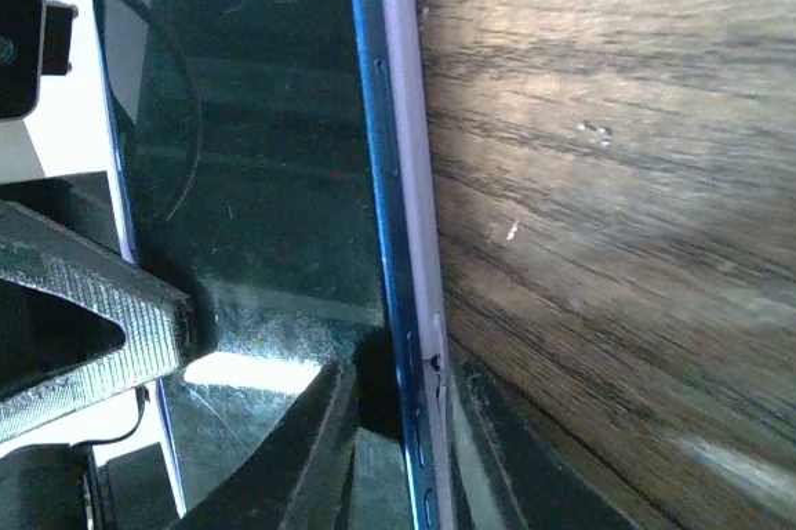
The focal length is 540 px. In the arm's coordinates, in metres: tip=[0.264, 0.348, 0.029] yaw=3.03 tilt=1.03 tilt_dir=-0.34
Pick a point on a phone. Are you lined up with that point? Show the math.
Phone: pixel (255, 20)
Spot straight below the gripper: (402, 393)
Error right in the image ≈ -0.027 m
Error up in the image ≈ 0.064 m
Image right, in the arm's axes = (cos(yaw), sin(yaw)) = (cos(3.03), sin(3.03)) = (-0.994, 0.111)
Image up, in the arm's axes = (-sin(yaw), cos(yaw)) = (-0.111, -0.994)
Move = error right · image right + error up · image up = -0.027 · (-0.994, 0.111) + 0.064 · (-0.111, -0.994) = (0.020, -0.067) m
Goal = tip + move = (0.264, 0.348) + (0.020, -0.067) = (0.284, 0.281) m
Length of the move = √(0.020² + (-0.067)²) = 0.070 m
Lined up (within 0.02 m)? 0.070 ≥ 0.02, so no
